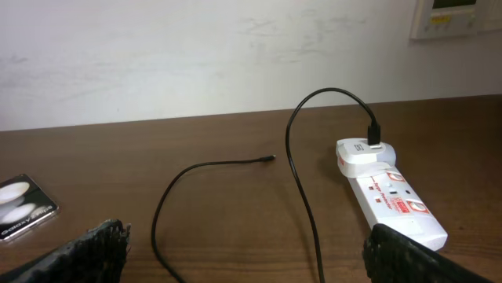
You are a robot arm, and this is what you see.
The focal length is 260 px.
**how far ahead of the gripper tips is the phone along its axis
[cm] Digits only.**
22.8

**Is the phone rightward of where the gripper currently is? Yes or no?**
No.

